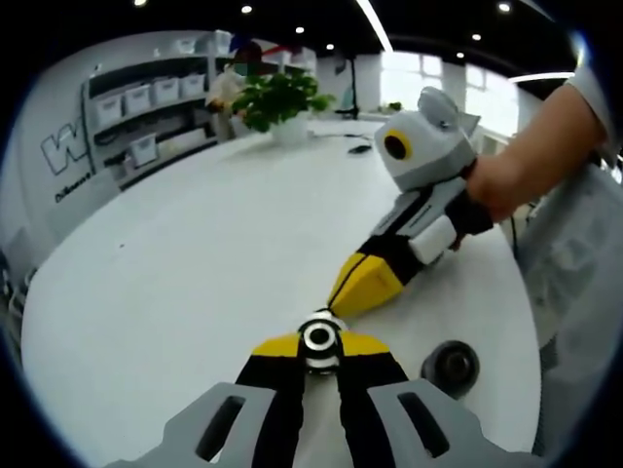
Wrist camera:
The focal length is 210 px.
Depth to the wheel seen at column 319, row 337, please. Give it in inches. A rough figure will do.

about 5 inches

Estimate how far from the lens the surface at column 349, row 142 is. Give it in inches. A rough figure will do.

about 28 inches

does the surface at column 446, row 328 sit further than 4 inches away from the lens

yes

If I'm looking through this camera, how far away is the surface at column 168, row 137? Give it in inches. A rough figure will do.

about 72 inches

